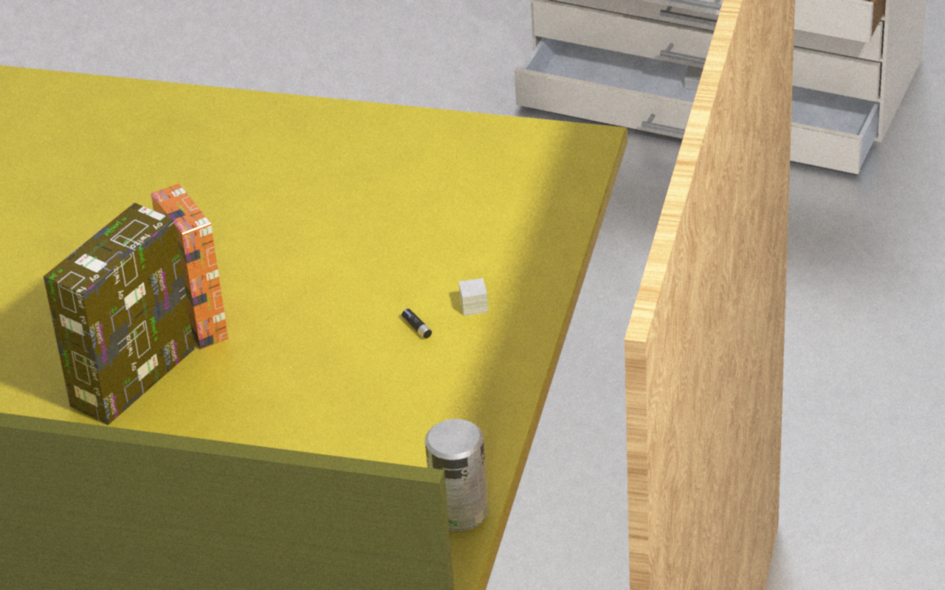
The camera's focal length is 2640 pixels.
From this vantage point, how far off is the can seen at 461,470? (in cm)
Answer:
about 296 cm
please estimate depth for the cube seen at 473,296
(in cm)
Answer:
about 330 cm
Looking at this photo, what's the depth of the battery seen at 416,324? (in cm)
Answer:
about 329 cm
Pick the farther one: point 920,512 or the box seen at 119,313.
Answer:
point 920,512
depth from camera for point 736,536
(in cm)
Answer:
about 345 cm
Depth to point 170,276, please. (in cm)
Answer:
about 320 cm
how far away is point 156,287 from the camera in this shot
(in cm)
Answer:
about 318 cm
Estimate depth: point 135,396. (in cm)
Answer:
about 322 cm
